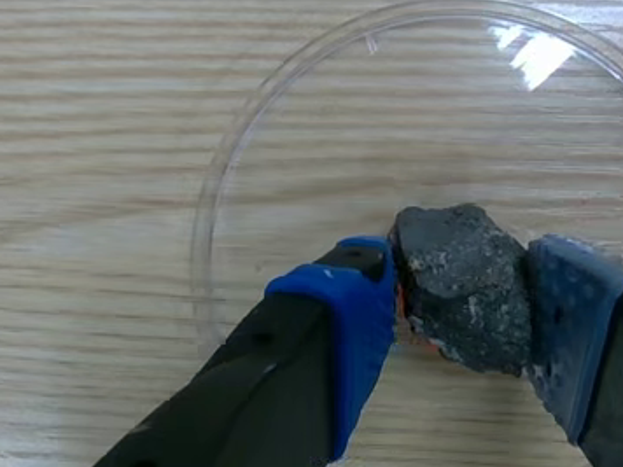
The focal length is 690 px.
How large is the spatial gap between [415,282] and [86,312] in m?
0.062

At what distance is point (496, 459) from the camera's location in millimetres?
126

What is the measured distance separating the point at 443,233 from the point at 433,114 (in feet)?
0.076

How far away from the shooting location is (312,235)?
128 mm

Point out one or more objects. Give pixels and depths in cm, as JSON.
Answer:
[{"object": "wood-grain counter", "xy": [11, 16], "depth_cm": 13.4}]

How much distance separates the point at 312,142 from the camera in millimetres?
128

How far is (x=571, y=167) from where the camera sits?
0.398 feet

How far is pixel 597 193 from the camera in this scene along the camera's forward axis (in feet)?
0.397

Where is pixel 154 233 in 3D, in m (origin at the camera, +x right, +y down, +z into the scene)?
(-0.028, 0.000, 0.132)

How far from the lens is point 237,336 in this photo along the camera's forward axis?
106 mm

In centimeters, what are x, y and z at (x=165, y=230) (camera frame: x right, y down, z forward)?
(-2.7, 0.0, 13.2)

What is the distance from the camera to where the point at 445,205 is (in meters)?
0.124

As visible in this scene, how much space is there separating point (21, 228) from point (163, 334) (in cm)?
3.3

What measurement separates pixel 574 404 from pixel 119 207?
0.298 feet

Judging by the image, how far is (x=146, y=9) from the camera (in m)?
0.131
